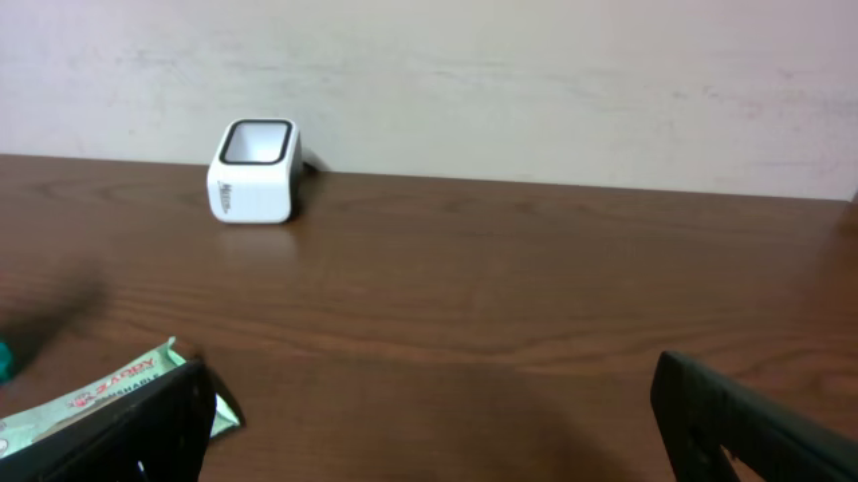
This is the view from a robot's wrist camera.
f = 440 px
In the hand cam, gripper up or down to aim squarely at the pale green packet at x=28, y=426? down
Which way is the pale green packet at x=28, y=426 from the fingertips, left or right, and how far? left 20.5 centimeters
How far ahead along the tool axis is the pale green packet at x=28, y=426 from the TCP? 8.9 centimeters
